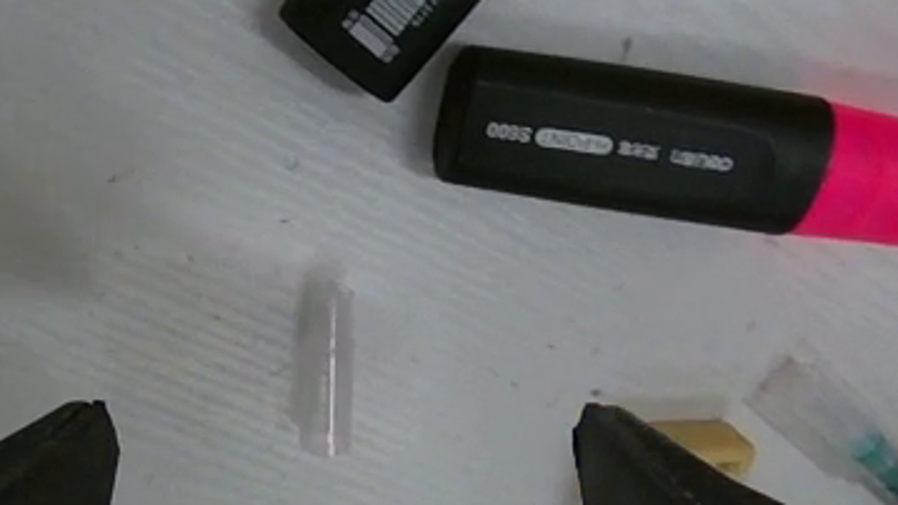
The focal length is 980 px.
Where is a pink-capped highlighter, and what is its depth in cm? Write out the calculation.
Location: (639, 141)
Edge pixels: (685, 218), (707, 80)
Apparent size = √((707 - 685)² + (218 - 80)²) = 140 px
Physical size ≈ 2.5 cm
Distance = focal length · physical size / apparent size = 980 · 2.5 / 140 = 17.5 cm
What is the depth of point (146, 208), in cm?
16.4
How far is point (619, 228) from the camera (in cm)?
19.3
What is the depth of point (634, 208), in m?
0.179
